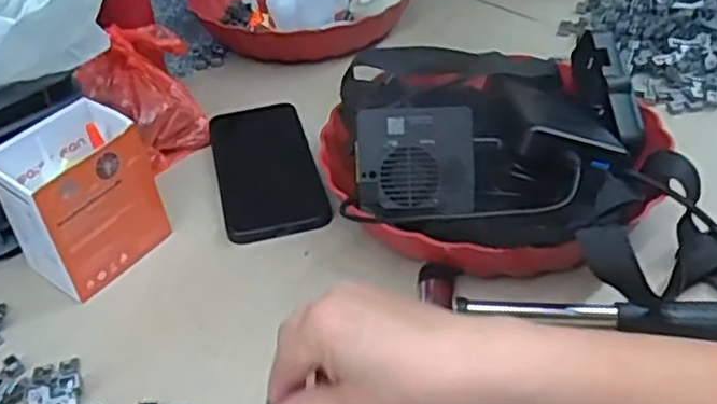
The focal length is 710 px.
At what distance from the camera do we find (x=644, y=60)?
666mm

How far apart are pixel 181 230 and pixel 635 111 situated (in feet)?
1.14

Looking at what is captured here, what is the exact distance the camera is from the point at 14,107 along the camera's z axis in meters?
0.48

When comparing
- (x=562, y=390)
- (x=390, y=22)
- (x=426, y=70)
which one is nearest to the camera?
(x=562, y=390)

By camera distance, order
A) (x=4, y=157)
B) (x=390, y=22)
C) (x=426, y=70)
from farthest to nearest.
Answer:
(x=390, y=22)
(x=426, y=70)
(x=4, y=157)

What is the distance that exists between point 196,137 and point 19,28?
20.6 centimetres

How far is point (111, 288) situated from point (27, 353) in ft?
0.23

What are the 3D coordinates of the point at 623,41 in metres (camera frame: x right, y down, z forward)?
(0.252, -0.153, 0.683)

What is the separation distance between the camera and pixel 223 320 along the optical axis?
0.47 meters

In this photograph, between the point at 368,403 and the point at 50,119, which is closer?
the point at 368,403

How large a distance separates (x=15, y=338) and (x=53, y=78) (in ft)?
0.58

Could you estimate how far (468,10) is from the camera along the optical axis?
800mm

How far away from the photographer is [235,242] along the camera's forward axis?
522 millimetres

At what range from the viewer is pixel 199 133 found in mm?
614

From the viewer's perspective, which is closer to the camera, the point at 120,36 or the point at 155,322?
the point at 155,322

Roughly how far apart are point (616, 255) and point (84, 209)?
0.33 metres

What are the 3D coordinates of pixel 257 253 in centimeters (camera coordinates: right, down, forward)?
(-7.3, 3.7, 51.6)

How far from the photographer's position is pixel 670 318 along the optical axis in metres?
0.43

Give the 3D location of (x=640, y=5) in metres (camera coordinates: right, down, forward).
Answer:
(0.277, -0.193, 0.708)

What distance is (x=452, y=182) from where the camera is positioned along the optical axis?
1.550 ft

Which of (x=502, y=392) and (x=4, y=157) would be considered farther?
(x=4, y=157)

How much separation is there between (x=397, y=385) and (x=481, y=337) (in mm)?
43

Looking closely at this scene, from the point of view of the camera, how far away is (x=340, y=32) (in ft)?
2.29
